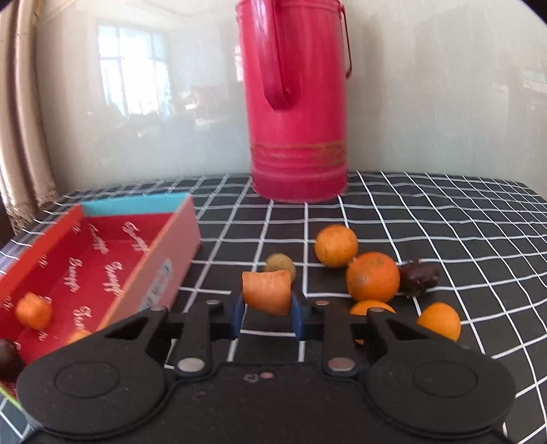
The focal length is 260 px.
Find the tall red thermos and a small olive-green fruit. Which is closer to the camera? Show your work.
Tall red thermos: pixel (296, 102), depth ≈ 26.5 cm
Small olive-green fruit: pixel (280, 263), depth ≈ 19.6 cm
Depths: 19.6 < 26.5
Closer to the camera: small olive-green fruit
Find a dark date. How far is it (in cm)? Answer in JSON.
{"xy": [418, 277], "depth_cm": 16.4}
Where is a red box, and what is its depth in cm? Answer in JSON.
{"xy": [177, 235], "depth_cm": 20.6}
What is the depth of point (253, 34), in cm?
22.7
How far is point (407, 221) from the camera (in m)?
0.269
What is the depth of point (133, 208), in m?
0.254
